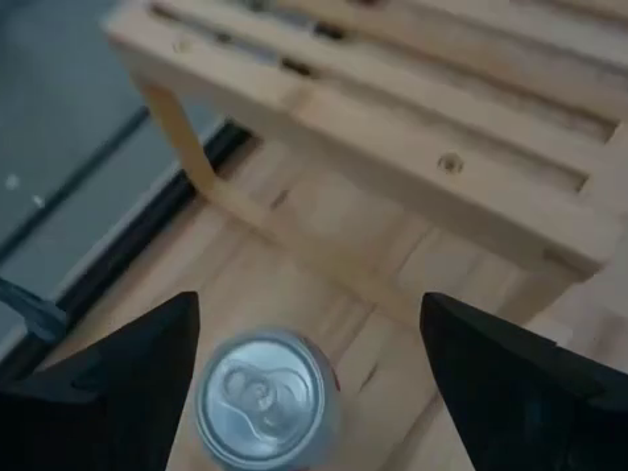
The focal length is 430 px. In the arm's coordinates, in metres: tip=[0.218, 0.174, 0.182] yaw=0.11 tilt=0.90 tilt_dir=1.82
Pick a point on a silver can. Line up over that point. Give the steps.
Silver can: pixel (267, 400)
Spot straight below the gripper: (349, 424)
Error right in the image ≈ -0.027 m
Error up in the image ≈ -0.008 m (as if seen from straight overhead; perspective puts the point's pixel above the landing spot)
Image right, in the arm's axes = (cos(yaw), sin(yaw)) = (cos(0.11), sin(0.11)) = (0.994, 0.110)
Image up, in the arm's axes = (-sin(yaw), cos(yaw)) = (-0.110, 0.994)
Move = error right · image right + error up · image up = -0.027 · (0.994, 0.110) + (-0.008) · (-0.110, 0.994) = (-0.026, -0.011) m
Goal = tip + move = (0.218, 0.174) + (-0.026, -0.011) = (0.192, 0.163) m
Length of the move = √((-0.026)² + (-0.011)²) = 0.028 m
Already lined up (within 0.02 m)? 0.028 ≥ 0.02, so no
